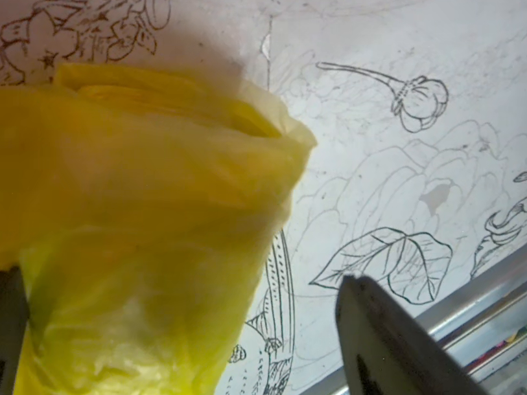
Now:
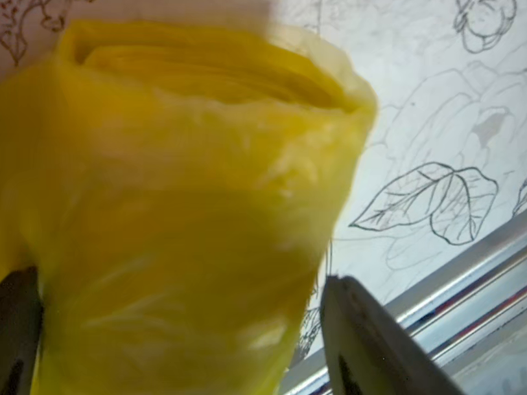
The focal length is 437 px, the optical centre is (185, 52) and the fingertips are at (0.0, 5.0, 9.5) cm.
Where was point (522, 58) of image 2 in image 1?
[459, 136]
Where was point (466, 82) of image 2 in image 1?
[408, 157]
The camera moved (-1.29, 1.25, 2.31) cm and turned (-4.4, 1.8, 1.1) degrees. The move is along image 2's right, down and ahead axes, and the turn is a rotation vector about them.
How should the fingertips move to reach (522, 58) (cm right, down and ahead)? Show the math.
Match in image 1: (459, 136)
Lens distortion: small
Corrected for the turn = (459, 136) rotated by (4.4, -1.8, -1.1) degrees = (439, 95)
Shift in x = 439 - 522 = -83 px
Pixels from centre = 439 - 185 = 254 px
Depth = (focal length × move right - pixels from centre × move ahead) / shift = (437 × (-1.29) - 254 × 2.31) / (-83) = (-563.73 - 586.74) / (-83) = -1150.47 / (-83) = 13.9 cm
Right of the camera = (x - centre x) × depth / focal length = (522 - 185) × 13.9 / 437 = 10.7 cm
Down from the camera = (y - centre y) × depth / focal length = (58 - 52) × 13.9 / 437 = 0.2 cm
From the fingertips = (right, down, depth) - fingertips = (10.7, 0.2, 13.9) - (0.0, 5.0, 9.5) = (10.7, -4.8, 4.4) cm
Would closing now pinch that exact spot? no
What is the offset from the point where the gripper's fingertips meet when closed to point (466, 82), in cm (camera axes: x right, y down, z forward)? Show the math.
Match in image 1: (408, 157)
Lens distortion: small
Corrected for the turn = (408, 157) rotated by (4.4, -1.8, -1.1) degrees = (389, 117)
Shift in x = 389 - 466 = -77 px
Pixels from centre = 389 - 185 = 204 px
Depth = (focal length × move right - pixels from centre × move ahead) / shift = (437 × (-1.29) - 204 × 2.31) / (-77) = (-563.73 - 471.24) / (-77) = -1034.97 / (-77) = 13.4 cm
Right of the camera = (x - centre x) × depth / focal length = (466 - 185) × 13.4 / 437 = 8.6 cm
Down from the camera = (y - centre y) × depth / focal length = (82 - 52) × 13.4 / 437 = 0.9 cm
From the fingertips = (right, down, depth) - fingertips = (8.6, 0.9, 13.4) - (0.0, 5.0, 9.5) = (8.6, -4.1, 3.9) cm
Would closing now pinch that exact spot? no
